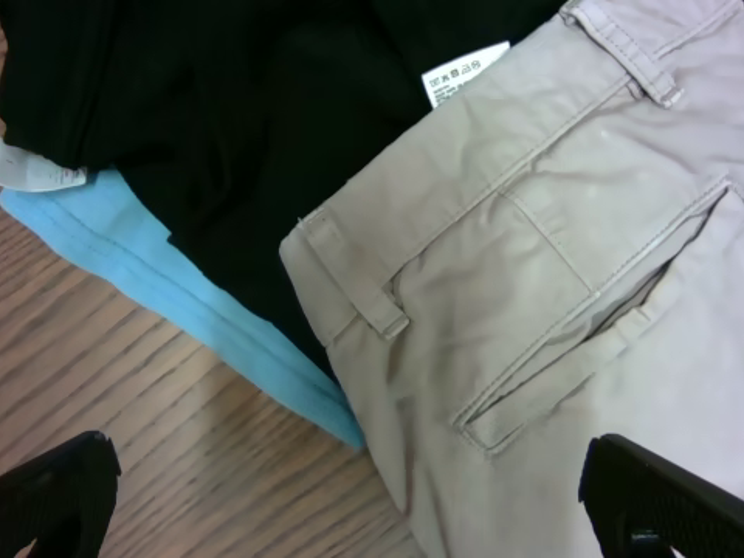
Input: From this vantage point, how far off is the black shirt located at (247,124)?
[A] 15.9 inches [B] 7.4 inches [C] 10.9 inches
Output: [B] 7.4 inches
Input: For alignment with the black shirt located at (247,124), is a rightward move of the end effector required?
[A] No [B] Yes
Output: [A] No
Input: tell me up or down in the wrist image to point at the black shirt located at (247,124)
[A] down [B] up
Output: [B] up
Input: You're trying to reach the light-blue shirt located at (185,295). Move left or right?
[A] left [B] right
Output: [A] left
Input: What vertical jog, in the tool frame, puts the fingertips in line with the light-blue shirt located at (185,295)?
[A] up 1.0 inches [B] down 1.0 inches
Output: [B] down 1.0 inches
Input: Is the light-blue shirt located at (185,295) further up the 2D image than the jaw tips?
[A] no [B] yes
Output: [B] yes
